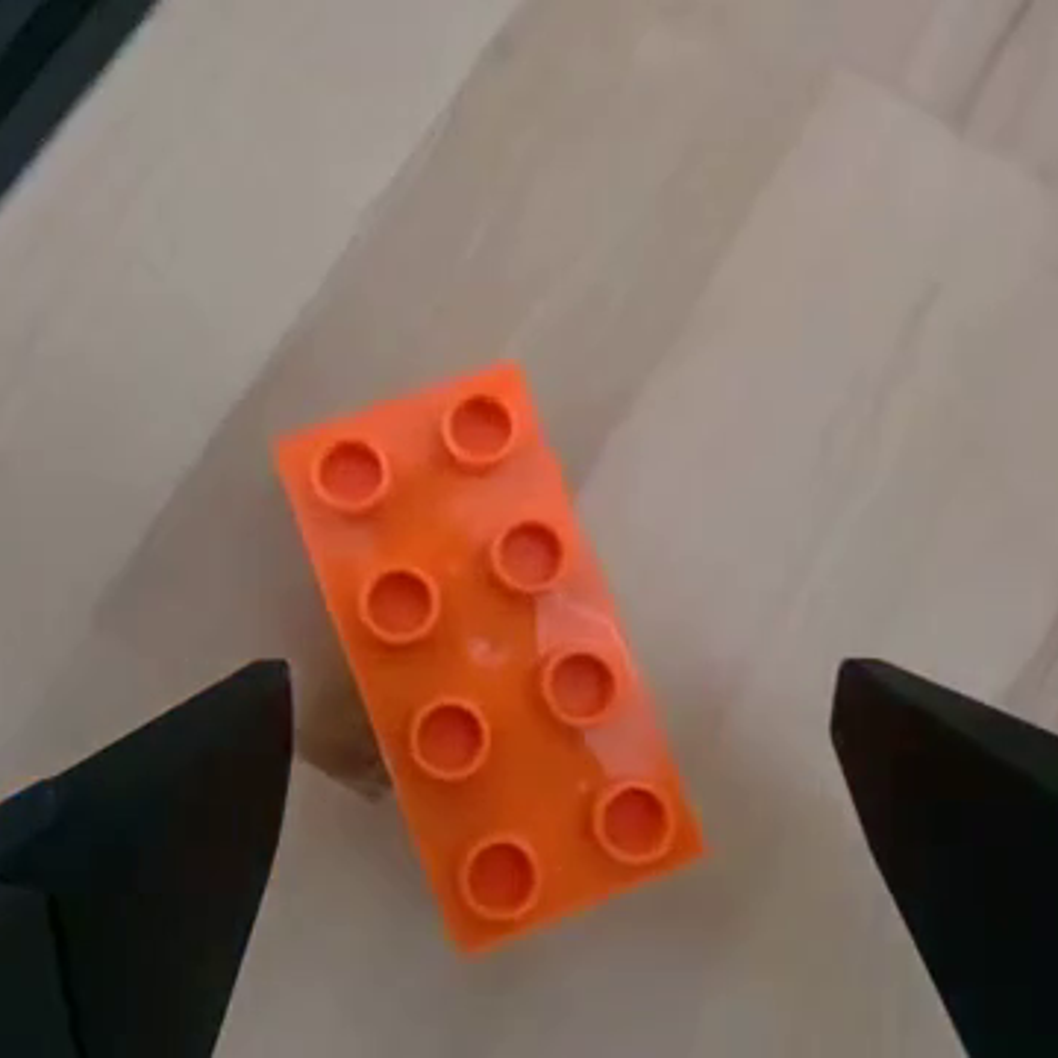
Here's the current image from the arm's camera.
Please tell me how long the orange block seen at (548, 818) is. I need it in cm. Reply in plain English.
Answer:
Around 6 centimetres long.
